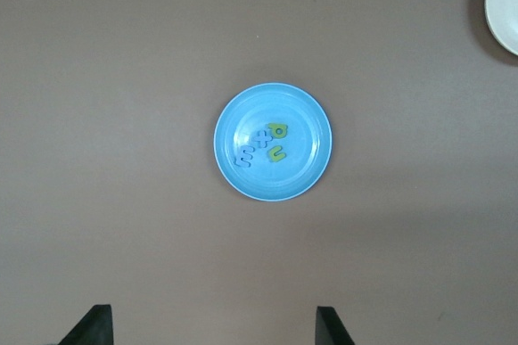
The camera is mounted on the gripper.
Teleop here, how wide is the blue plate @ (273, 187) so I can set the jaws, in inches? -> 7.9 in
